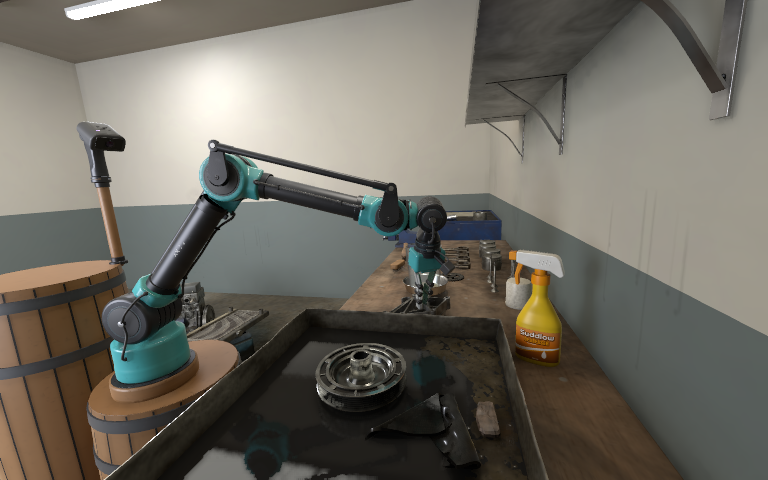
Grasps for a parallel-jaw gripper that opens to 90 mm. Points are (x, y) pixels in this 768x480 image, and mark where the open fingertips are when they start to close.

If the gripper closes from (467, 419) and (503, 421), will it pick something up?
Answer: Yes

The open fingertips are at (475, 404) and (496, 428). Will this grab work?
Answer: No

